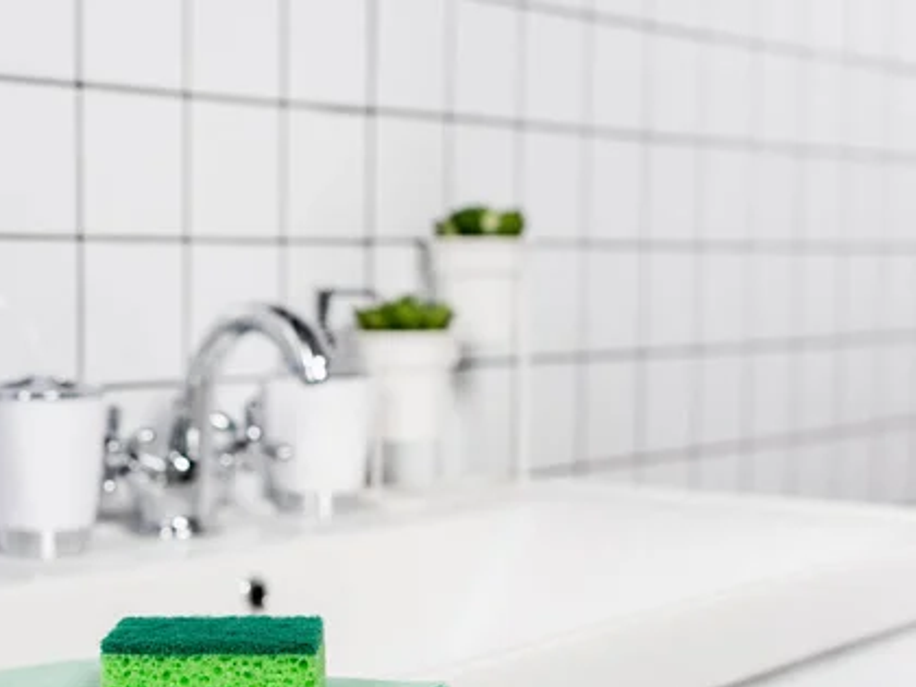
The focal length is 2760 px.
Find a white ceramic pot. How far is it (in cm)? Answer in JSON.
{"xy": [411, 400], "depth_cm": 190.9}
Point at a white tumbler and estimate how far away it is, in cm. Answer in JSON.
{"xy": [42, 465], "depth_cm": 159.2}
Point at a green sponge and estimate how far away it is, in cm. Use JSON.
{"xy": [214, 668], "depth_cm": 121.4}
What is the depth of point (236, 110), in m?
1.815
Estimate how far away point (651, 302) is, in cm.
226.2
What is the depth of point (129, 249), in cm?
174.4
